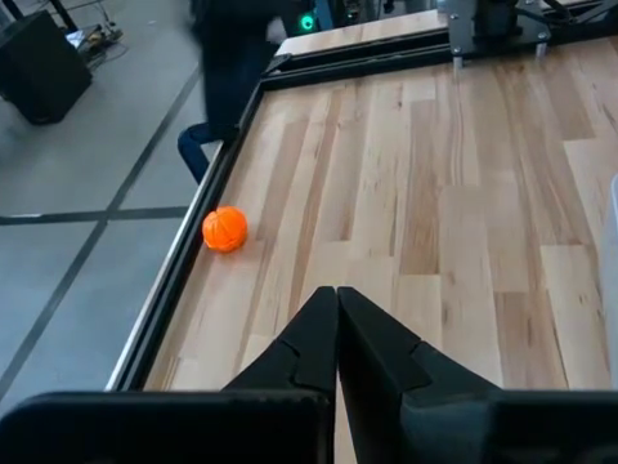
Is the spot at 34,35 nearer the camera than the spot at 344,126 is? no
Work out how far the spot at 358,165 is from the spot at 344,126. Close to 8.7cm.
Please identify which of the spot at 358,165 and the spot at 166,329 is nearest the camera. It's the spot at 166,329.
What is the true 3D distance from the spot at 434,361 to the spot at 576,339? Roughly 32.5cm.
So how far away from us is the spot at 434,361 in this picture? 6.7cm from the camera.
